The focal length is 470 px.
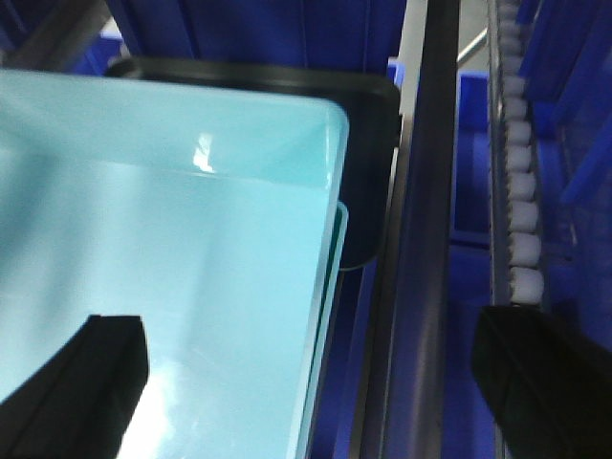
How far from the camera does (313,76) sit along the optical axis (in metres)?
0.54

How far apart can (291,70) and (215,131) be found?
0.965 feet

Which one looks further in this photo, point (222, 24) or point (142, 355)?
point (222, 24)

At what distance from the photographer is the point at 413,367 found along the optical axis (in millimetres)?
312

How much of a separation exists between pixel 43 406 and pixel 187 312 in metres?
0.21

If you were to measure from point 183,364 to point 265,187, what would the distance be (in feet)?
0.40

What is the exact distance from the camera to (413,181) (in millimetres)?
386

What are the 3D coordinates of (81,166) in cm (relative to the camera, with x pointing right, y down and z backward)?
(-15.6, -3.3, -33.3)

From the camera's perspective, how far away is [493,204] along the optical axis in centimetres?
45.3

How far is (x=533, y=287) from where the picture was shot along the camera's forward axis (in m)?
0.39

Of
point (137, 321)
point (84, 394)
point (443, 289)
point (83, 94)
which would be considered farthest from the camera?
point (443, 289)

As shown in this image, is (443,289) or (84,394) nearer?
(84,394)

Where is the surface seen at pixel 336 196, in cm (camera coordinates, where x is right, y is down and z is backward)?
(1.6, -0.9, -24.0)

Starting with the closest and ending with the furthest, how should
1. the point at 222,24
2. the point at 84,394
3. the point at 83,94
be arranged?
the point at 84,394
the point at 83,94
the point at 222,24

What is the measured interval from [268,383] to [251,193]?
0.392 ft

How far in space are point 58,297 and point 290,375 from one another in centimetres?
15.2

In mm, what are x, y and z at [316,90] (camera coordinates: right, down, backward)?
(14, -140, -531)

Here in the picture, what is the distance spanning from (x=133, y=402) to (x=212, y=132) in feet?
0.64

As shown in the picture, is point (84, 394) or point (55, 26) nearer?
point (84, 394)

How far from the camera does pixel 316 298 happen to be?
22.2 cm

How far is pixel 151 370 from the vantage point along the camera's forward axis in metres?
0.27

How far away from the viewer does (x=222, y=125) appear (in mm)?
272

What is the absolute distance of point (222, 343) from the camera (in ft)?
0.91
